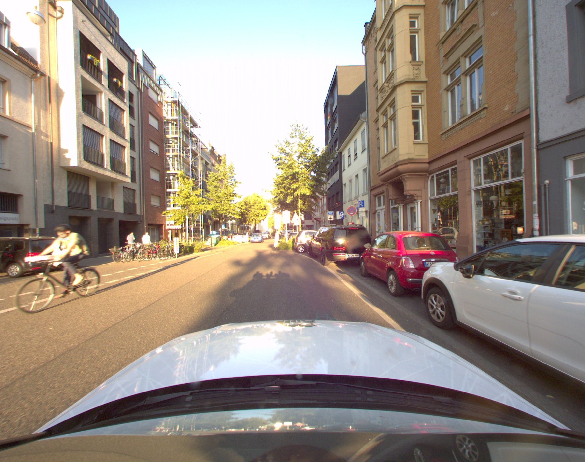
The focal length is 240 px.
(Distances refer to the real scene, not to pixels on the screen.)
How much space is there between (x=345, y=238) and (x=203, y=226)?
115 feet

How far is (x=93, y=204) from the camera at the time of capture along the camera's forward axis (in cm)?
1685

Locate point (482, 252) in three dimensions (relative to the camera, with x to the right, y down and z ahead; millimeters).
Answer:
(2455, 277, 3076)

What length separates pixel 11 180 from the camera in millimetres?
11742

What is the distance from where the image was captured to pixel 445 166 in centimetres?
983

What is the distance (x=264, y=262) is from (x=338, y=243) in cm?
373

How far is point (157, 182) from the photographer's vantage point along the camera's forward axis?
2559 cm

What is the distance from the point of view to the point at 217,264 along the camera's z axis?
1096cm

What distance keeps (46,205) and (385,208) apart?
66.4 feet

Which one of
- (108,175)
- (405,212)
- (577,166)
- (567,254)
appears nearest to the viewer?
(567,254)

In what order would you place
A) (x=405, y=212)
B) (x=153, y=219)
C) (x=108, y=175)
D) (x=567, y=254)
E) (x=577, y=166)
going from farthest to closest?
(x=153, y=219)
(x=108, y=175)
(x=405, y=212)
(x=577, y=166)
(x=567, y=254)

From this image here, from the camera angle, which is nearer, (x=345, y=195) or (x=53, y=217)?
(x=53, y=217)

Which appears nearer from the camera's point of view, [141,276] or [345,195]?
[141,276]

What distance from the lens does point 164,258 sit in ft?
46.3

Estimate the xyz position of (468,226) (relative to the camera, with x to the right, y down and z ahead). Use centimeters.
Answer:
(644, -16, 869)

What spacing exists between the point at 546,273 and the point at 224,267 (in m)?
9.45

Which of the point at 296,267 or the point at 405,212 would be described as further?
the point at 405,212

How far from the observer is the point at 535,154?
6.23 m

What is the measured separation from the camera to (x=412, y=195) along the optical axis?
11.3 metres

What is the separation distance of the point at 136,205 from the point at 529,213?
25749mm

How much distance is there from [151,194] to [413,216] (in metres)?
24.3

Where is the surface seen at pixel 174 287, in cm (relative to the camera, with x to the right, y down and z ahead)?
(-332, 155, 669)

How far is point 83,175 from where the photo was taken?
1601cm
